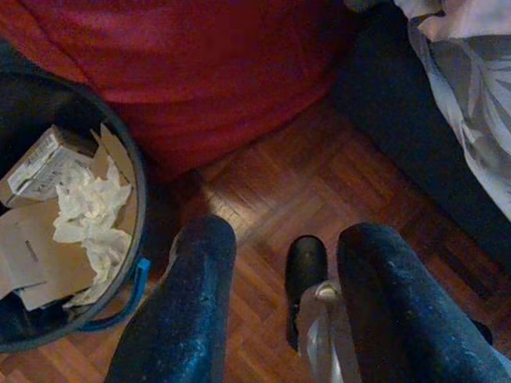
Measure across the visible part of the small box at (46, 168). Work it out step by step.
Physical size ≈ 14.1 cm
Edges: (8, 207), (79, 136)
Apparent size = √((79 − 8)² + (207 − 136)²) = 100 px
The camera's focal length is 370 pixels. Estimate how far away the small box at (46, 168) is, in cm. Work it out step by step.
Depth = focal length × physical size / apparent size = 370 × 14.1 / 100 = 52.2 cm
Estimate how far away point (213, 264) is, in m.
0.075
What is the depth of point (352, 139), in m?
0.649
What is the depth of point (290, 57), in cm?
50.4
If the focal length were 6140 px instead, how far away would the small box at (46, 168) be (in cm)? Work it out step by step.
Depth = focal length × physical size / apparent size = 6140 × 14.1 / 100 = 865.7 cm
